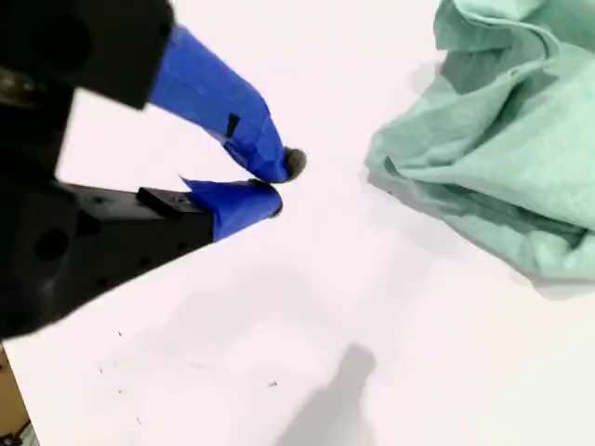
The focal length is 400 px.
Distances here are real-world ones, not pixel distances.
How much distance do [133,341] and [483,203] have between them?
0.793 feet

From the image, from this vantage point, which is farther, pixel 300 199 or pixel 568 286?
pixel 300 199

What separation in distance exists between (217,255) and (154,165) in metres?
0.112

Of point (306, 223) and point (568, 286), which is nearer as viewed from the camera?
point (568, 286)

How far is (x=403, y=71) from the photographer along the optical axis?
0.741ft

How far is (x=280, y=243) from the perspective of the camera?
235 millimetres

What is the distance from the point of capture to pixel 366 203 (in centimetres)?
21.1

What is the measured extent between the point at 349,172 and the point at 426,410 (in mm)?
131

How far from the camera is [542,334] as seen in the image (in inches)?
5.70

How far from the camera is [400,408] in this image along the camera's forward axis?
16.2 centimetres

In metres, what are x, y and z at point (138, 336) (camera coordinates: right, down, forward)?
(-0.121, 0.091, 0.274)

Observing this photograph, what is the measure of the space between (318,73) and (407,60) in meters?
0.064

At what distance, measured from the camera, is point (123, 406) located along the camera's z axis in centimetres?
25.7

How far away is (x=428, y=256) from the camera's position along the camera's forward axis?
0.592ft

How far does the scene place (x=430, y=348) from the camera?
0.537 ft

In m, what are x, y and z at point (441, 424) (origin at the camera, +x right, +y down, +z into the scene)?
(0.045, 0.085, 0.151)

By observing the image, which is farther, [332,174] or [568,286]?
[332,174]

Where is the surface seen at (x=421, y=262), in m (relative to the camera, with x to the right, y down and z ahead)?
(0.047, 0.024, 0.181)

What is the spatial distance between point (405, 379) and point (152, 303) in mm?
189

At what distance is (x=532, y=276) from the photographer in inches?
6.07

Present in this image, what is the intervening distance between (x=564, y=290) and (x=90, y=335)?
304mm
